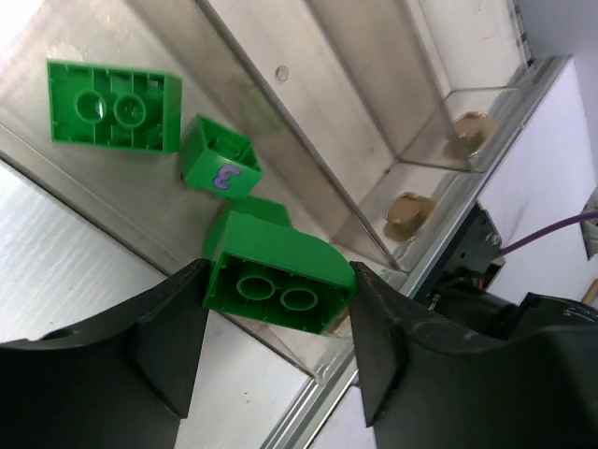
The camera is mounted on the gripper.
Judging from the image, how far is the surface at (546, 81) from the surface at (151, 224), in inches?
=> Just about 16 inches.
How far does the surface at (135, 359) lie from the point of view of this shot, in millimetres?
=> It's about 78 millimetres away.
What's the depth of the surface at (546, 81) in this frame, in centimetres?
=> That's 37 centimetres.
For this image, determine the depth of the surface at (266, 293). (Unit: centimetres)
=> About 14 centimetres from the camera.
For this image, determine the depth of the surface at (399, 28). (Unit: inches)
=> 10 inches or so.
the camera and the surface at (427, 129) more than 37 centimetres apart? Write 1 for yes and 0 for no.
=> 0
